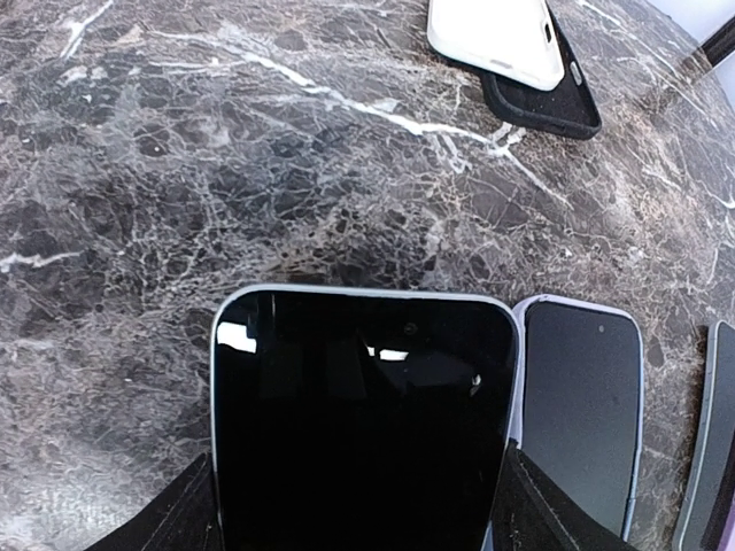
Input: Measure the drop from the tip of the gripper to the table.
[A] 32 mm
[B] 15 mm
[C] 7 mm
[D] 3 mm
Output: A
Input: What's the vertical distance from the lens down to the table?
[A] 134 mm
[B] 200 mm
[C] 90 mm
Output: A
